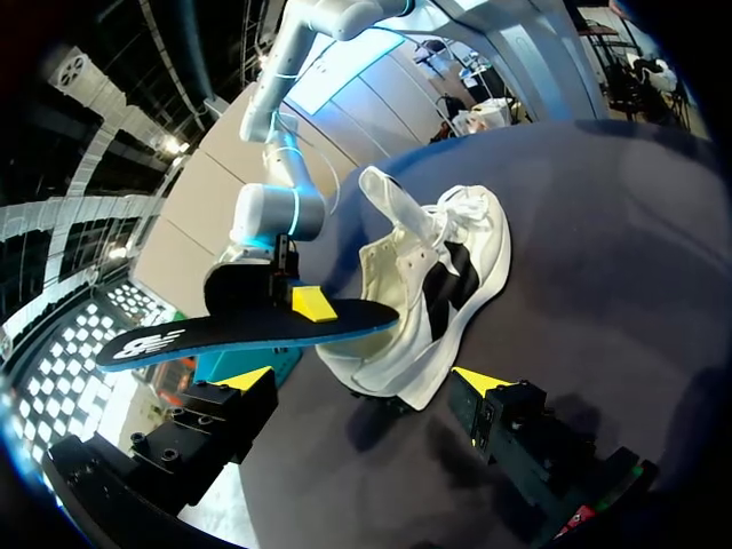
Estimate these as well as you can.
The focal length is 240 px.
**The shoe at x=440, y=286 from the spot at x=260, y=438, distance? I need it in inches.**
18.2 in

**What distance separates the shoe at x=440, y=286 from the camera? I need it in inches.**
8.3 in

**How far from the camera would you say the spot at x=260, y=438 is? I need it in inches.**
15.2 in

